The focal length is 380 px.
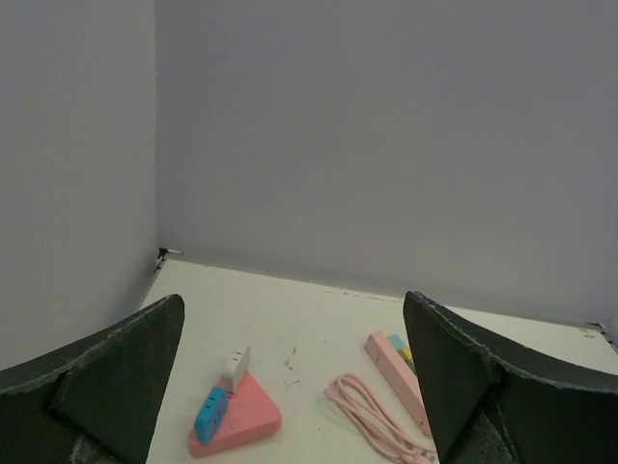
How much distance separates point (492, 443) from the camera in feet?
0.263

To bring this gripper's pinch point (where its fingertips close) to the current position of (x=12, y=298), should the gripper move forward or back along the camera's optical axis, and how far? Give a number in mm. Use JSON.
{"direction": "forward", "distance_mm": 268}

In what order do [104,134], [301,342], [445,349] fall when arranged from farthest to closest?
1. [301,342]
2. [104,134]
3. [445,349]

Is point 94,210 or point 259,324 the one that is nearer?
point 94,210

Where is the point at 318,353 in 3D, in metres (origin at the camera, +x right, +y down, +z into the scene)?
(0.006, 0.228, 0.726)

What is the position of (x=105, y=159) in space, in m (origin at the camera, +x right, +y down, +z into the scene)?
(-0.317, -0.115, 0.565)

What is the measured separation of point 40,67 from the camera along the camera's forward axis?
390mm

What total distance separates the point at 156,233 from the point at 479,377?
0.879m

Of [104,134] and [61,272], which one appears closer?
[61,272]

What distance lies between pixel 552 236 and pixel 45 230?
95.6 centimetres

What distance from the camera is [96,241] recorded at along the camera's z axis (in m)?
0.583

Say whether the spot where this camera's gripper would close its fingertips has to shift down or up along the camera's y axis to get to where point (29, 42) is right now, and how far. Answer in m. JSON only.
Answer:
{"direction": "up", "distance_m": 0.216}

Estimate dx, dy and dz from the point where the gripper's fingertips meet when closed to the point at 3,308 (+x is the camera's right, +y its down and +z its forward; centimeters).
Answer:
(-33.1, 5.6, 25.7)

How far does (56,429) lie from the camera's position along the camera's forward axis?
0.233 feet

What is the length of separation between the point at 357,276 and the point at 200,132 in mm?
485

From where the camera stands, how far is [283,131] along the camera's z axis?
28.69 inches

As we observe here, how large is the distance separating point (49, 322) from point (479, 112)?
77.5 centimetres

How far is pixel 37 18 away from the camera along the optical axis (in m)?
0.375

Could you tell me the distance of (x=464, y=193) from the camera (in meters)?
0.795

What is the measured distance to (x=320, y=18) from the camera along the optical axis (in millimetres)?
621

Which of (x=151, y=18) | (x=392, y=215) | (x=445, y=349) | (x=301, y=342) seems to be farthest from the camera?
(x=392, y=215)

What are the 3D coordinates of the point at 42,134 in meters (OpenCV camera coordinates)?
(-0.304, -0.112, 0.414)

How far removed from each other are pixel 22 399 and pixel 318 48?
68.2 cm

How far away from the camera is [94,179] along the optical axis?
545 mm

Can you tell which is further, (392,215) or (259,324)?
(392,215)

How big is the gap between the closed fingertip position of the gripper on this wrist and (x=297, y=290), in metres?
0.717
